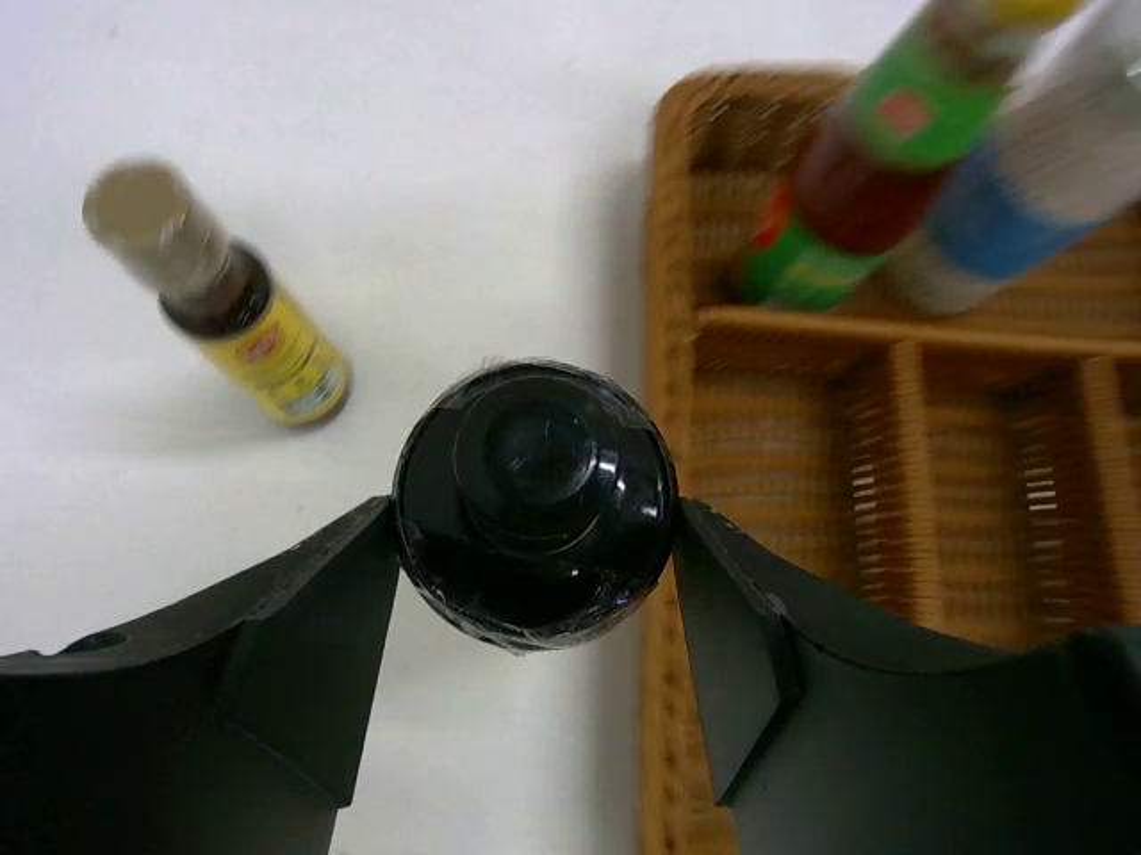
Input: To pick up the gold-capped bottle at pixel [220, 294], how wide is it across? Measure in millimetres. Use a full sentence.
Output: The gold-capped bottle at pixel [220, 294] is roughly 34 millimetres across.
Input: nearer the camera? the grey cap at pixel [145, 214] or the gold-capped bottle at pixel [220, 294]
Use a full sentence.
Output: For the grey cap at pixel [145, 214] versus the gold-capped bottle at pixel [220, 294], closer to the camera is the grey cap.
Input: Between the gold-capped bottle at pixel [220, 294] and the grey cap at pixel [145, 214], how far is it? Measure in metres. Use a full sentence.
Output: Between the grey cap at pixel [145, 214] and the gold-capped bottle at pixel [220, 294], the distance is 0.035 metres.
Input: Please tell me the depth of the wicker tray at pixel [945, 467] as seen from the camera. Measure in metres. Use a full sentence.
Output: Measured from the camera, the wicker tray at pixel [945, 467] is 0.324 metres away.
